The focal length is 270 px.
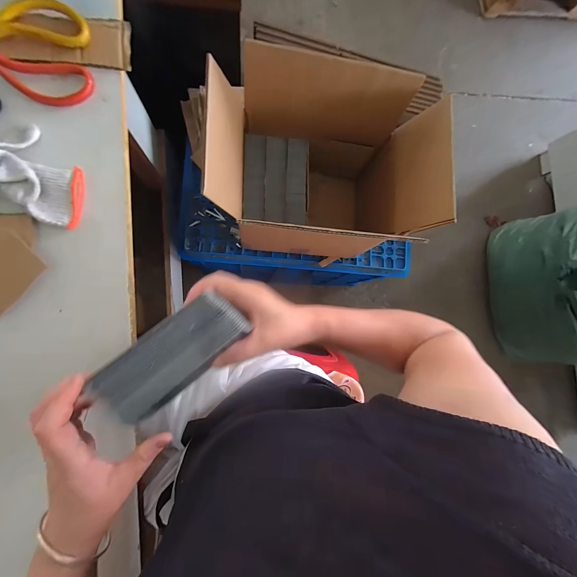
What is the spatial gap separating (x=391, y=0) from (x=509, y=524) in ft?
5.97

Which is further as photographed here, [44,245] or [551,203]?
[551,203]

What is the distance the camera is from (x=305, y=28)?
125.7 centimetres

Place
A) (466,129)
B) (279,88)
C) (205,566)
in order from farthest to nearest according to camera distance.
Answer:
(466,129) > (279,88) > (205,566)

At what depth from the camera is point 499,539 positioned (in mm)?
121

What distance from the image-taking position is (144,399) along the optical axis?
0.23 m

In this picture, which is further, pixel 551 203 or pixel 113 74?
pixel 551 203

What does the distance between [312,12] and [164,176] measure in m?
1.15

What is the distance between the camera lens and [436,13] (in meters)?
1.20

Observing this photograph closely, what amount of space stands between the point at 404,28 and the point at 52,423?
6.023 ft

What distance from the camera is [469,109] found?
126.5cm

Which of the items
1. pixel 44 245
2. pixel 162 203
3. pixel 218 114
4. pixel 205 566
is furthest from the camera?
pixel 162 203

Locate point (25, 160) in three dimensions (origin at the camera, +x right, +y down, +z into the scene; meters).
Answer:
(-0.296, -0.144, 0.299)

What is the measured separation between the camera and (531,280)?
952 millimetres

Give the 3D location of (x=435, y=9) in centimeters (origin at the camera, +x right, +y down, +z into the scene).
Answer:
(66.0, -124.8, 119.2)

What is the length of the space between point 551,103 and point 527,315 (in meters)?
1.05

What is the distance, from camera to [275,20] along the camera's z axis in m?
1.24

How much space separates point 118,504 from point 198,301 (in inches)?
7.35

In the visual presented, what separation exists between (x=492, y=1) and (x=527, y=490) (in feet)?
6.55

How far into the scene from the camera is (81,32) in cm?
30.7

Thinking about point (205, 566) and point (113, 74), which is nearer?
point (205, 566)

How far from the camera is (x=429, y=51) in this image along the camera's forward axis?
1.25m

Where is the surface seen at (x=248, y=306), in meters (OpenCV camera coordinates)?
(-0.039, 0.017, 0.261)
